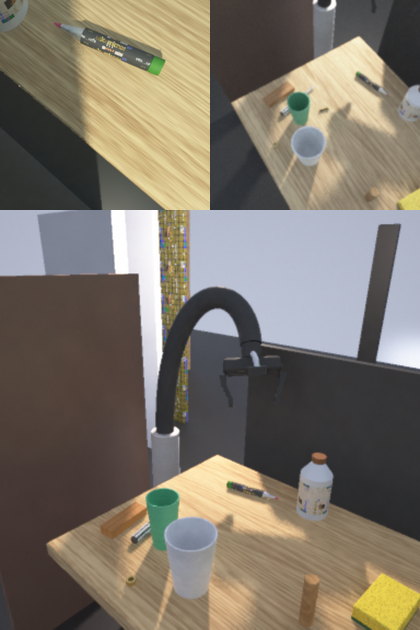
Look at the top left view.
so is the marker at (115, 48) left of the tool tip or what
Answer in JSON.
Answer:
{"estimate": false}
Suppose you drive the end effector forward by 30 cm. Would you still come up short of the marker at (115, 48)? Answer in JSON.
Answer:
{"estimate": false}
